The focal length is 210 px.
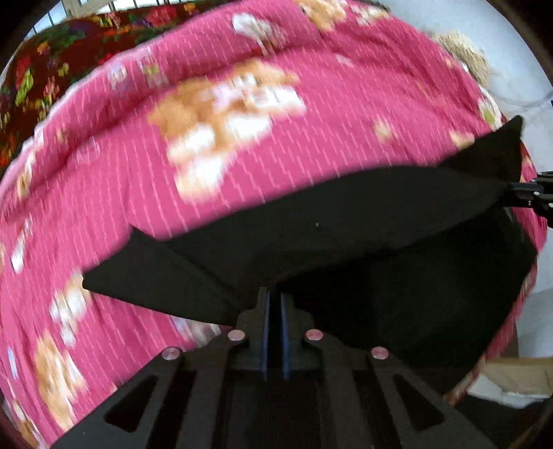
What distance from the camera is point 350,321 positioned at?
0.410 feet

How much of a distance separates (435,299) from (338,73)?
0.388 metres

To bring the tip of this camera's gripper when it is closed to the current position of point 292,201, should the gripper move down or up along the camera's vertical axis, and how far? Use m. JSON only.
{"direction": "up", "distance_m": 0.059}

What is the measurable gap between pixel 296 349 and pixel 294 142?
0.225m

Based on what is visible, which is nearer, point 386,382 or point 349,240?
point 386,382

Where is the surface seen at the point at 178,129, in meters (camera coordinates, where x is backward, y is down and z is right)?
(-0.252, -0.153, -0.134)

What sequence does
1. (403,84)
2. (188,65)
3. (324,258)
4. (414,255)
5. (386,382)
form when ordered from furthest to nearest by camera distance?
(403,84) → (188,65) → (414,255) → (324,258) → (386,382)

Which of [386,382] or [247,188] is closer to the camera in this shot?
[386,382]

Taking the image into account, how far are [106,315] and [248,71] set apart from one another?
1.389 ft

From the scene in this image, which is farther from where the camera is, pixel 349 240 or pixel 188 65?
pixel 188 65

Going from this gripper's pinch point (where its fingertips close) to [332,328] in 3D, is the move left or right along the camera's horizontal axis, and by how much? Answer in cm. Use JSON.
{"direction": "right", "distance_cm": 3.8}

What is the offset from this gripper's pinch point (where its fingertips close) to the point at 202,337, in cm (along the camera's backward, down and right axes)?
(-2.8, 5.0, -6.0)

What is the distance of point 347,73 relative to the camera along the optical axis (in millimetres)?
293

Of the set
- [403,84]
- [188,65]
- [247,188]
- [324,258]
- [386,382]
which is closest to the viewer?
[386,382]

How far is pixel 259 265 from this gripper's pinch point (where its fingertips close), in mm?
21

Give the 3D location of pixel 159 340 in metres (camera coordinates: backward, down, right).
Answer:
(-0.158, 0.095, -0.105)

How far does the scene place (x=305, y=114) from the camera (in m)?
0.249

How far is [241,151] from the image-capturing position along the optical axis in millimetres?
232

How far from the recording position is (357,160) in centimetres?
22.1

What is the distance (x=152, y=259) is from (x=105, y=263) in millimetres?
53

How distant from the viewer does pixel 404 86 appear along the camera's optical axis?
11.33 inches

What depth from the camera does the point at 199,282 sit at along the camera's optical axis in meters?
0.124

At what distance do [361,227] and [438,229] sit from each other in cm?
5.9

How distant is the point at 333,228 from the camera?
12.9cm

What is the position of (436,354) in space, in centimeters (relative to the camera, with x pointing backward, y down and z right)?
(-10.6, 8.9, 12.4)

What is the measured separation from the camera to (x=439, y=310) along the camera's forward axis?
0.121 m

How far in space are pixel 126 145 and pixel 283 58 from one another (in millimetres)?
328
